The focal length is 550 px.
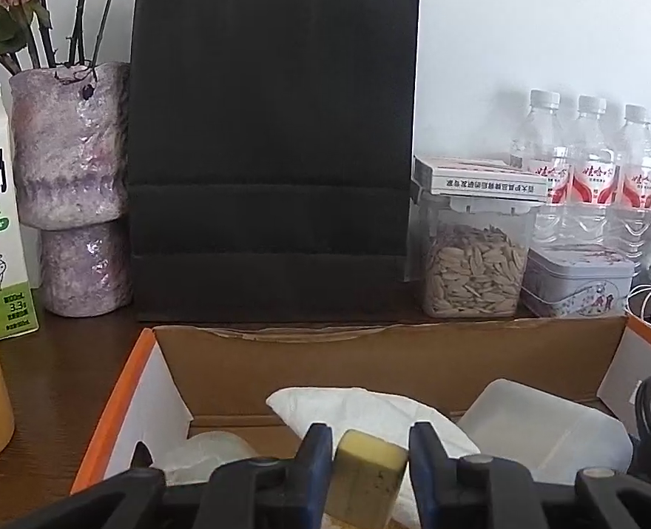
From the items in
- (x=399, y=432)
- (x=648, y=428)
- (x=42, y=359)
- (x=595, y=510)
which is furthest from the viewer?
(x=42, y=359)

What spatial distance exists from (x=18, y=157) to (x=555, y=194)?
1.765 ft

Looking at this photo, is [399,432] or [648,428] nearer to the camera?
[648,428]

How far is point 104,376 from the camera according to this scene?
402mm

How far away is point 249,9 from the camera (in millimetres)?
440

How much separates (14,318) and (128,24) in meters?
0.310

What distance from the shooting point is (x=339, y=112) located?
461mm

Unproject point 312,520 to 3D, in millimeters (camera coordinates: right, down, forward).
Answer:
(-3, 44, 89)

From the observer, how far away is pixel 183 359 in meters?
0.327

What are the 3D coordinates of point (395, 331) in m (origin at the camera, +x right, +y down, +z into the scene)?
(0.042, 0.040, 0.330)

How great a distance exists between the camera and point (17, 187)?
0.456m

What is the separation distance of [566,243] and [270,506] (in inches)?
21.58

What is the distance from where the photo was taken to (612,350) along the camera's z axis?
13.89 inches

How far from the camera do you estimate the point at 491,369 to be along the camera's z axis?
0.346 meters

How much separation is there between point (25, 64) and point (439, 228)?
450mm

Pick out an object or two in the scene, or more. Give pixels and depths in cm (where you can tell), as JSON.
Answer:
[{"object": "seed jar", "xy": [476, 258], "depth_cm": 49.6}, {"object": "open cardboard box", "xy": [390, 351], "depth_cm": 33.3}, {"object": "small olive-yellow block", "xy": [366, 478], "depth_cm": 12.8}, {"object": "clear plastic tub", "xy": [546, 436]}]

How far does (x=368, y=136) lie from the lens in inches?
18.30

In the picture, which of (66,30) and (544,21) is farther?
(544,21)
